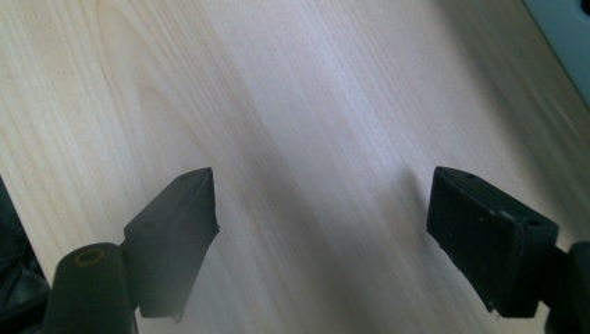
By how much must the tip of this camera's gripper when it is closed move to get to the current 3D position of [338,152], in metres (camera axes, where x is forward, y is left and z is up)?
(0.006, -0.008, 0.012)

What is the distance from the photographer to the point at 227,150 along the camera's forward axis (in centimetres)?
12.1

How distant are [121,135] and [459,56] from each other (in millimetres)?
139

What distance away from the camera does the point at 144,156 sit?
0.123 meters

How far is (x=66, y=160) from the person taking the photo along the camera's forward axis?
4.93 inches

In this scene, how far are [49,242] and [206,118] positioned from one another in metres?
0.083

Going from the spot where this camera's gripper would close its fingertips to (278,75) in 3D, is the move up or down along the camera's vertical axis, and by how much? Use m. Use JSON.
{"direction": "up", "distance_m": 0.043}

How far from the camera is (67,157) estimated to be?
125mm

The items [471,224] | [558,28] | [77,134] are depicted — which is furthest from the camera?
[77,134]

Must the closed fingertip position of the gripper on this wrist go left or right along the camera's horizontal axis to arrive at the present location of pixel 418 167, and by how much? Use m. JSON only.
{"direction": "right", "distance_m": 0.039}

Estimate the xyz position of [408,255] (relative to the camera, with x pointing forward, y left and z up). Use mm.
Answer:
(115, -43, -34)

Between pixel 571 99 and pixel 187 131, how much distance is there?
5.83 inches

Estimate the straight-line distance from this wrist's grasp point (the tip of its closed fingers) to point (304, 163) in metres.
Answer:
0.012

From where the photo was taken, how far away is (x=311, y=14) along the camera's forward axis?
0.397 feet

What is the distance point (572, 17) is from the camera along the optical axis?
0.322 feet

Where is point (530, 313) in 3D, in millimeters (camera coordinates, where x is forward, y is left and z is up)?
(65, -51, -32)

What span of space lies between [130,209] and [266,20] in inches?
3.73

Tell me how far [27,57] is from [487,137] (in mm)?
191

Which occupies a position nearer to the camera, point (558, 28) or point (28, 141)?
point (558, 28)

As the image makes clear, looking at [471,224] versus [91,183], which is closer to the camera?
[471,224]

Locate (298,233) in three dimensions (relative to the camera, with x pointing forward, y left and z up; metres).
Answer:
(0.119, -0.002, -0.026)

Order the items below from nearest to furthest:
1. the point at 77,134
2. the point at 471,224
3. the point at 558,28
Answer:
the point at 471,224, the point at 558,28, the point at 77,134

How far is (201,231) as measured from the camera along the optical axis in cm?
8.6

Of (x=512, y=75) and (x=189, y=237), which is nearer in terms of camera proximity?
(x=189, y=237)

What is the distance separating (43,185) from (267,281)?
0.333ft

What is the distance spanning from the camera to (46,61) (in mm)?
127

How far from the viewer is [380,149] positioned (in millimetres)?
117
